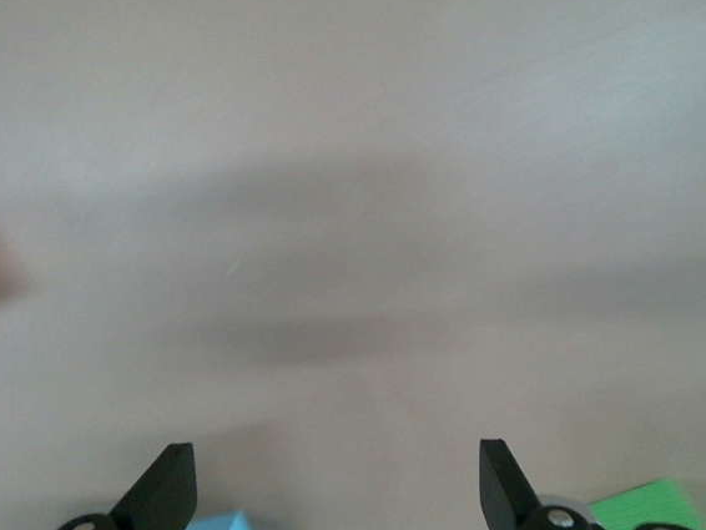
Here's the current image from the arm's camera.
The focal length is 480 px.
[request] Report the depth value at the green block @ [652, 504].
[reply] Approximately 296 mm
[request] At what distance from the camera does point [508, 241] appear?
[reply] Approximately 285 mm
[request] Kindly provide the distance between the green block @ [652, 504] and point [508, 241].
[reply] Approximately 195 mm
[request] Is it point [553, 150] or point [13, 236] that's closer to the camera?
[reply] Point [553, 150]
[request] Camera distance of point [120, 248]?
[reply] Approximately 323 mm
